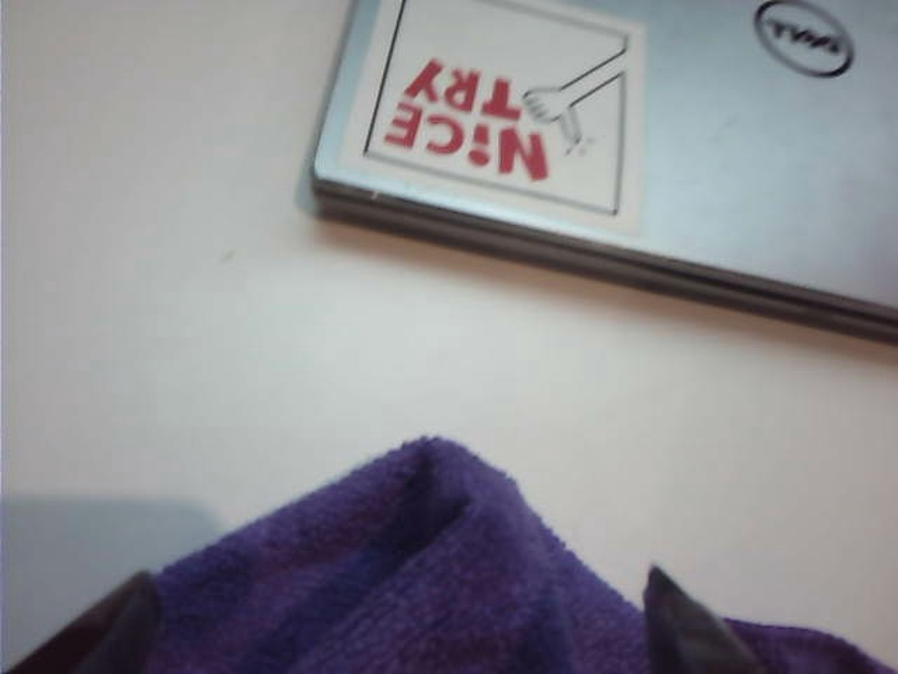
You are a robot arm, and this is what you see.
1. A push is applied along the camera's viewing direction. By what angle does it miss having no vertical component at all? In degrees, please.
approx. 63 degrees
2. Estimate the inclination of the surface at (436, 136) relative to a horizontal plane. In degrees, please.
approx. 1 degree
